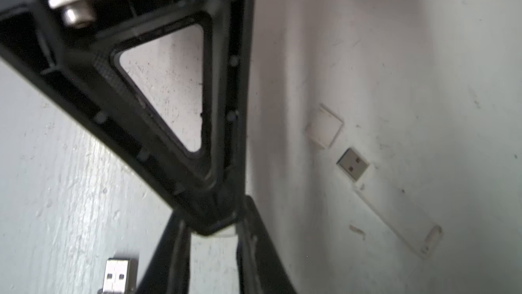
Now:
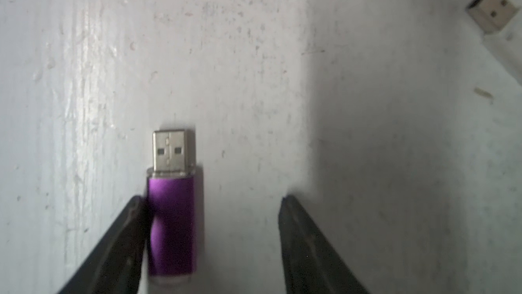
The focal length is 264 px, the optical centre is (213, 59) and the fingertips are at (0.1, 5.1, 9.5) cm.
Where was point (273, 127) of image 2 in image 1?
[198, 257]
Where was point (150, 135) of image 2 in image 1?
[106, 262]
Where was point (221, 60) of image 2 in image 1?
[163, 203]
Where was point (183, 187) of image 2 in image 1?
out of view
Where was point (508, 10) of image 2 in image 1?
[361, 166]
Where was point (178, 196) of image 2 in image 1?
out of view
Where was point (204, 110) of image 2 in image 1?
[148, 241]
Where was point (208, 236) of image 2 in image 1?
out of view
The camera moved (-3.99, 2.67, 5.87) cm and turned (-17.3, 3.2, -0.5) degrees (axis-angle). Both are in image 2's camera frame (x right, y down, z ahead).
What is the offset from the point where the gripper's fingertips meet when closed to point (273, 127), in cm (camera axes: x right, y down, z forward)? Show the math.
In image 1: (198, 257)
Lens distortion: small
With the camera's turn undone = (198, 257) rotated by (17.3, -3.2, 0.5) degrees = (185, 153)
Parallax in x = 185 − 273 = -88 px
Pixels from centre = 185 − 213 = -28 px
Depth = (focal length × move right − pixels from centre × move ahead) / parallax = (264 × (-3.99) − (-28) × 5.87) / (-88) = (-1053.36 − (-164.36)) / (-88) = -889 / (-88) = 10.1 cm
Right of the camera ≈ 2.3 cm
Down from the camera ≈ 2.4 cm
Offset = (right, down, depth) − fingertips = (2.3, 2.4, 10.1) − (0.1, 5.1, 9.5) = (2.2, -2.7, 0.6) cm
Would the fingertips close on that exact spot? no
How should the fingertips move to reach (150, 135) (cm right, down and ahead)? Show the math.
In image 1: (106, 262)
Lens distortion: small
With the camera's turn undone = (106, 262) rotated by (17.3, -3.2, 0.5) degrees = (106, 158)
Parallax in x = 106 − 150 = -44 px
Pixels from centre = 106 − 213 = -107 px
Depth = (focal length × move right − pixels from centre × move ahead) / parallax = (264 × (-3.99) − (-107) × 5.87) / (-44) = (-1053.36 − (-628.09)) / (-44) = -425.27 / (-44) = 9.7 cm
Right of the camera ≈ -2.3 cm
Down from the camera ≈ 2.6 cm
Offset = (right, down, depth) − fingertips = (-2.3, 2.6, 9.7) − (0.1, 5.1, 9.5) = (-2.4, -2.5, 0.2) cm
Would the fingertips close on that exact spot? no
